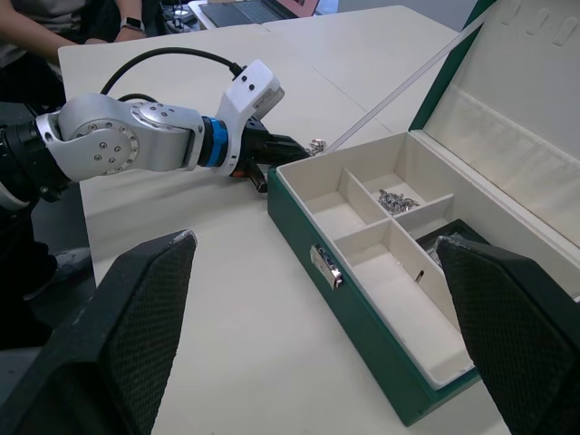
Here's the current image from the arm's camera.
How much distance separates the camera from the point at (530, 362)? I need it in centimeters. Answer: Maybe 6.6 centimeters.
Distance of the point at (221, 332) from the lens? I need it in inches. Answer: That's 11.1 inches.
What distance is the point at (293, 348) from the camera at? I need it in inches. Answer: Close to 10.8 inches.
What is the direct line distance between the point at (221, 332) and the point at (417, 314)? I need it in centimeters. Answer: roughly 16.2 centimeters
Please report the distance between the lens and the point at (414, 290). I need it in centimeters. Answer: Estimated at 31.1 centimeters.
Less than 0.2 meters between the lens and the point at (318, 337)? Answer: No.
